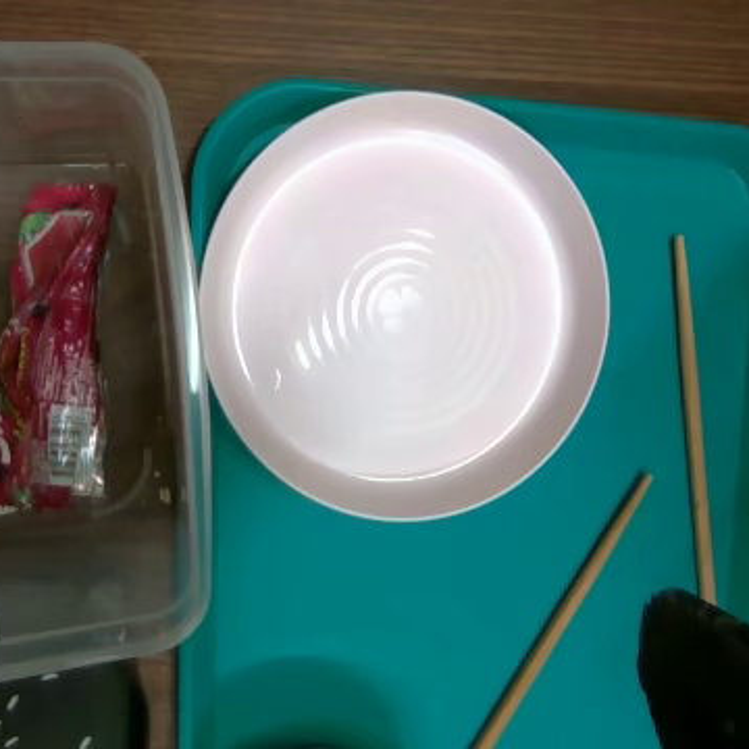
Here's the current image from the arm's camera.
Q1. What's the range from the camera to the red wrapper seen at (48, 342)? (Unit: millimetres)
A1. 266

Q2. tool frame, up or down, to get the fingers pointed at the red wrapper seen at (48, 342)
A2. down

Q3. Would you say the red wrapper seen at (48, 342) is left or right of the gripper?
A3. left

